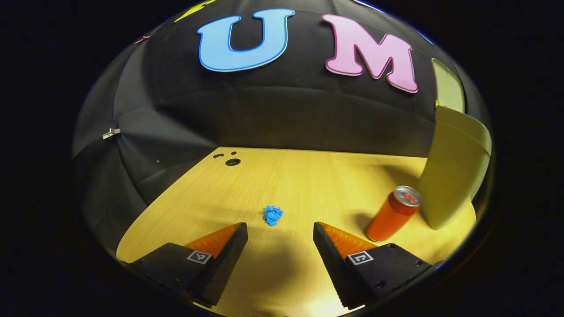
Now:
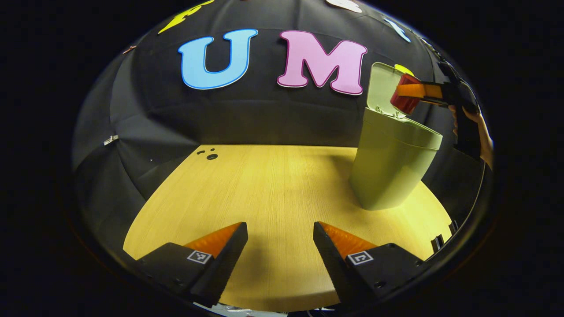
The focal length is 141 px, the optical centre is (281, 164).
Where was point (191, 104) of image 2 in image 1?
[209, 92]
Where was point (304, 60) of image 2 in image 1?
[355, 46]
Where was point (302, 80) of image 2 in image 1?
[356, 68]
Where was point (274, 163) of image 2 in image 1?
[320, 174]
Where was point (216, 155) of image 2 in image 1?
[237, 160]
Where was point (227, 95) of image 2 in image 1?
[257, 81]
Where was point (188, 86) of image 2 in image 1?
[207, 69]
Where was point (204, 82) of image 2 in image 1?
[228, 62]
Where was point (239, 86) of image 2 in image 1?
[274, 70]
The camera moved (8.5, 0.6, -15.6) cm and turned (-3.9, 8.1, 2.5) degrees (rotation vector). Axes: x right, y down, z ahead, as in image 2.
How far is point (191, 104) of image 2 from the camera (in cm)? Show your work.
Same point in image 1: (209, 92)
Lens distortion: too large to triangulate
Depth by eye ≈ 48.1 cm
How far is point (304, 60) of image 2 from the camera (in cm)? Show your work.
Same point in image 1: (355, 46)
Lens distortion: too large to triangulate
Depth by eye ≈ 39.0 cm
